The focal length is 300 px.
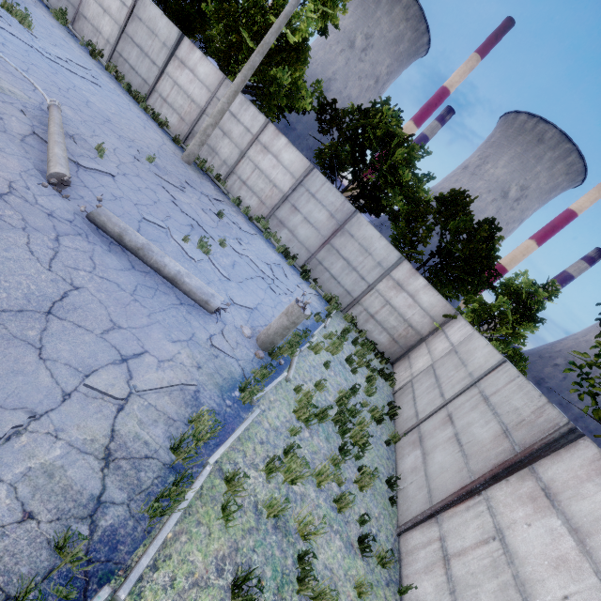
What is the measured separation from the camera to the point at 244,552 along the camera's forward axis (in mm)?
3625

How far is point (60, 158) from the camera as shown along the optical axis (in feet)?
20.0

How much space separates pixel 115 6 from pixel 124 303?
18233 millimetres

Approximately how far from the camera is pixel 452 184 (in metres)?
73.8

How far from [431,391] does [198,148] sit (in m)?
13.2

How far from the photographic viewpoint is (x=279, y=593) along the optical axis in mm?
3578

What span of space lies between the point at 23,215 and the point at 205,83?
12.9m

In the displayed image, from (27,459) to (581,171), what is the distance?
94893 millimetres

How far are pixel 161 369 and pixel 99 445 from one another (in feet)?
4.53

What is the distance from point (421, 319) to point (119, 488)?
12.6 metres

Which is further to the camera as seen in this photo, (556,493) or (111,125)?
(111,125)

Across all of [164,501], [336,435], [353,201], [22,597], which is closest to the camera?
[22,597]

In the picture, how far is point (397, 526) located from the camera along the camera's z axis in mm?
6043

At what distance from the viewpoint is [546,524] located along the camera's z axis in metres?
4.09

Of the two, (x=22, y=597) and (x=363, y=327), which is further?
(x=363, y=327)

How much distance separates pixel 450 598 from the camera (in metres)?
4.25

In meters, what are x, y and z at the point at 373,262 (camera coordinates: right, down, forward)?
(3.28, -1.71, 13.52)

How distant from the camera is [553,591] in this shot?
137 inches

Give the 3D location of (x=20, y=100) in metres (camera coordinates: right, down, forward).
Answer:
(-6.67, -4.75, 7.15)

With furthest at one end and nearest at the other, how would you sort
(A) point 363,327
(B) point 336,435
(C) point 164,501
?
(A) point 363,327, (B) point 336,435, (C) point 164,501

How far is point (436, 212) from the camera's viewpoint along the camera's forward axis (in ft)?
55.8

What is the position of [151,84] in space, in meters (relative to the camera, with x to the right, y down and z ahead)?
(-7.36, -10.70, 14.86)

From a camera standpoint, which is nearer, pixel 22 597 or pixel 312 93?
pixel 22 597
